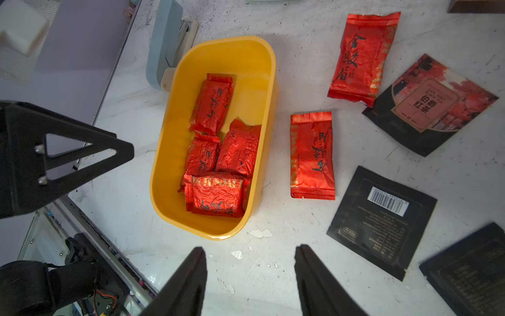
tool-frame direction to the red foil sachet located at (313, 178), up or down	down
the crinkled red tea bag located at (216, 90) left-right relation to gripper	left
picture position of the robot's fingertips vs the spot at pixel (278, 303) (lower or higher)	higher
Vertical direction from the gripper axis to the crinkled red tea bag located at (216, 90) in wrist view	up
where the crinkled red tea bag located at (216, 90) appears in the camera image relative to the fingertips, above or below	above
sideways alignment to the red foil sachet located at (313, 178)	right by 7.9 cm
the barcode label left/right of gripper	right
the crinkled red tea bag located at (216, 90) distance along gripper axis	23.9 cm
